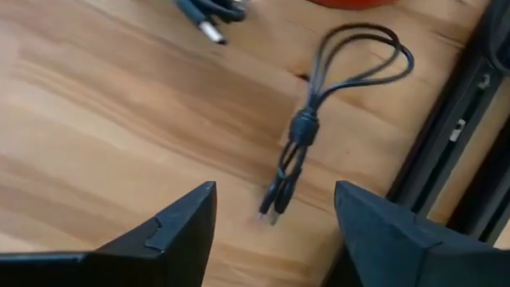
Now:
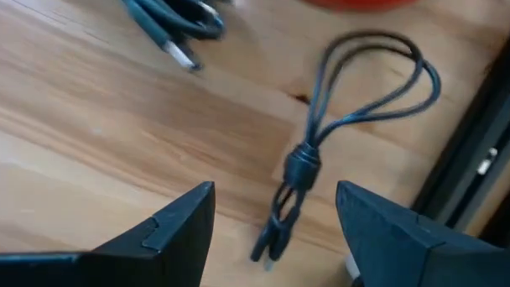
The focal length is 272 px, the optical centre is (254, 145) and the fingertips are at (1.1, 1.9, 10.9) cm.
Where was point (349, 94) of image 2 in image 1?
[342, 73]
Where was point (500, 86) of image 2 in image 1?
[466, 68]
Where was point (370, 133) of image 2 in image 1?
[361, 108]
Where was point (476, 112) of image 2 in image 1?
[448, 90]
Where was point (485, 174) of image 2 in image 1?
[456, 141]
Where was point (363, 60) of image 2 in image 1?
[353, 47]
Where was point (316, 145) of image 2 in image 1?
[316, 108]
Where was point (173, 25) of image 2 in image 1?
[207, 8]
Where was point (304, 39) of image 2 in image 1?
[306, 29]
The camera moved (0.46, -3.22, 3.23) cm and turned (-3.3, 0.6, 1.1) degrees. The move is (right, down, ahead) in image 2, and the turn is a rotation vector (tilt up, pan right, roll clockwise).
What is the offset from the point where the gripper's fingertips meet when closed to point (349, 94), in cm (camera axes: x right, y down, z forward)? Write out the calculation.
Match in image 1: (342, 73)
Lens distortion: small
Corrected for the turn = (342, 73) rotated by (3.3, -0.6, -1.1) degrees = (339, 55)
Disparity in y = 55 − 94 = -39 px
Pixels from centre = 55 − 145 = -90 px
Depth = (focal length × move down − pixels from centre × move ahead) / disparity = (272 × (-3.22) − (-90) × 3.23) / (-39) = (-875.84 − (-290.7)) / (-39) = -585.14 / (-39) = 15.0 cm
Right of the camera = (x − centre x) × depth / focal length = (349 − 254) × 15.0 / 272 = 5.2 cm
Down from the camera = (y − centre y) × depth / focal length = (94 − 145) × 15.0 / 272 = -2.8 cm
Offset = (right, down, depth) − fingertips = (5.2, -2.8, 15.0) − (1.1, 1.9, 10.9) = (4.1, -4.7, 4.1) cm
Would the fingertips close on that exact spot? no
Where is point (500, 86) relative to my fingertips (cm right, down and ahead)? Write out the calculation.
Match in image 1: (466, 68)
Lens distortion: small
Corrected for the turn = (466, 68) rotated by (3.3, -0.6, -1.1) degrees = (464, 47)
Disparity in y = 47 − 86 = -39 px
Pixels from centre = 47 − 145 = -98 px
Depth = (focal length × move down − pixels from centre × move ahead) / disparity = (272 × (-3.22) − (-98) × 3.23) / (-39) = (-875.84 − (-316.54)) / (-39) = -559.3 / (-39) = 14.3 cm
Right of the camera ≈ 13.1 cm
Down from the camera ≈ -3.1 cm
Offset = (right, down, depth) − fingertips = (13.1, -3.1, 14.3) − (1.1, 1.9, 10.9) = (12.0, -5.0, 3.4) cm
Would the fingertips close on that exact spot? no
